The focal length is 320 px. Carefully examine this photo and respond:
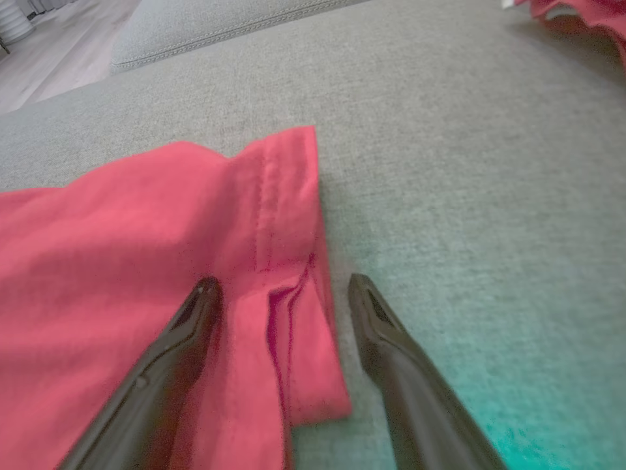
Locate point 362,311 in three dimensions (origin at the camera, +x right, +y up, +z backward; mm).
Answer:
(13, -20, -87)

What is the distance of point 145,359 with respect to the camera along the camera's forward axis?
0.070m

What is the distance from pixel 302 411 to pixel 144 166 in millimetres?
94

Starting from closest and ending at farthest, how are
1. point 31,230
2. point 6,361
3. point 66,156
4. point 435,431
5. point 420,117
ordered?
1. point 435,431
2. point 6,361
3. point 31,230
4. point 420,117
5. point 66,156

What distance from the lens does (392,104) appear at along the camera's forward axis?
0.146 m

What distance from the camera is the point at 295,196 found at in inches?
3.93

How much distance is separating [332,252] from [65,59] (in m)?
2.302

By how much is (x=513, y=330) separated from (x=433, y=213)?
0.041 m

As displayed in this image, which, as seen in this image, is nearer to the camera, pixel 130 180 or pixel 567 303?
pixel 567 303

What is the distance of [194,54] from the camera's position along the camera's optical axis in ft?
0.837

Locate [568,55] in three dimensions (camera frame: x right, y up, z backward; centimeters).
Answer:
(11.0, 7.8, -15.2)

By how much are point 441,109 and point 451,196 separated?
0.156 ft

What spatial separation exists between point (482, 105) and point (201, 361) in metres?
0.140

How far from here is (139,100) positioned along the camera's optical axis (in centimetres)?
20.3

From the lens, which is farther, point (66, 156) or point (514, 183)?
point (66, 156)

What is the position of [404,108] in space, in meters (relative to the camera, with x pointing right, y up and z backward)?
(0.038, 0.053, -0.143)

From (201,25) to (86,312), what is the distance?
1.443 feet

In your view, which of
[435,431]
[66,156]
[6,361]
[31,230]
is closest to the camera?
[435,431]

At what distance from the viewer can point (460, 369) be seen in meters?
0.080

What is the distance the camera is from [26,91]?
1.487 m

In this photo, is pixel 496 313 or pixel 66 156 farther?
pixel 66 156

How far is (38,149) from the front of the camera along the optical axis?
190 millimetres

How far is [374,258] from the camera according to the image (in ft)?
0.330
